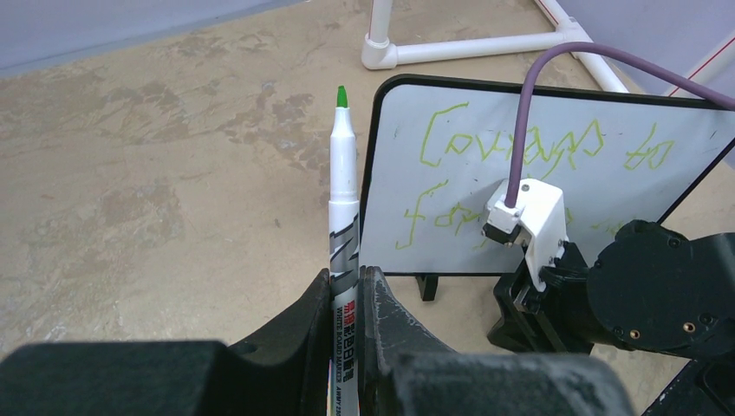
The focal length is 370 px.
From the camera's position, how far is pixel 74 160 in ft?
1.344

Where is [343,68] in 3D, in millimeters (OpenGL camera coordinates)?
(-43, 205, -534)

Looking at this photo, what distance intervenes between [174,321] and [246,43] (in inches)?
15.36

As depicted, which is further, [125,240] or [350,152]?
[125,240]

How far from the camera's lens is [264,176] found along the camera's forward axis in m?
0.436

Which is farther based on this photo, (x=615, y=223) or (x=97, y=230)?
(x=97, y=230)

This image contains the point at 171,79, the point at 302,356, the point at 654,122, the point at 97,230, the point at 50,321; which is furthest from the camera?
the point at 171,79

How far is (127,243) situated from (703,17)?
32.91 inches

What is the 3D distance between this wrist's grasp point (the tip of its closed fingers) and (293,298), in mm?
249

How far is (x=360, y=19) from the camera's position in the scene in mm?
592

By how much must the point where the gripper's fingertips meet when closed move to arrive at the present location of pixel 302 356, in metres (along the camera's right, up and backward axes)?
(-0.004, -0.001, 0.084)

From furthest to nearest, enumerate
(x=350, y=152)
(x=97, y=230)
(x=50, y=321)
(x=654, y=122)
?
1. (x=97, y=230)
2. (x=50, y=321)
3. (x=654, y=122)
4. (x=350, y=152)

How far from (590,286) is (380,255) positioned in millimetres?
196

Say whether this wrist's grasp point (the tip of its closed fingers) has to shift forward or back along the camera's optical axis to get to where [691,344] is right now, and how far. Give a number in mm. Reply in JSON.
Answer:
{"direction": "forward", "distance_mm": 20}

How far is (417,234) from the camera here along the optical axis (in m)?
0.343

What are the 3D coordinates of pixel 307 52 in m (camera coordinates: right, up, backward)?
(-0.096, 0.231, -0.540)

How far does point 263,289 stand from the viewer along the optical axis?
376mm

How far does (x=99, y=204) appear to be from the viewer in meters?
0.392

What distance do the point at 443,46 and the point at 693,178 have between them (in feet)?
1.204

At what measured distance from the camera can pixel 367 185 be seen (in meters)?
0.298

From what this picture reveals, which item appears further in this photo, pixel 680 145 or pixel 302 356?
pixel 680 145

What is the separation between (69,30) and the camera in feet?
1.579

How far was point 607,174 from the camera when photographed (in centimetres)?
30.5

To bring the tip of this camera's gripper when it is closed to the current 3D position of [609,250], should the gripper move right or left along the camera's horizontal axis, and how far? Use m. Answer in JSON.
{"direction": "right", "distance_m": 0.132}

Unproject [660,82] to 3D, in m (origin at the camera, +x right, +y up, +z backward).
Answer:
(0.498, 0.223, -0.638)

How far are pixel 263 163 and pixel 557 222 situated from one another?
1.061 ft

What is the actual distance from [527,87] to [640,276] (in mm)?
133
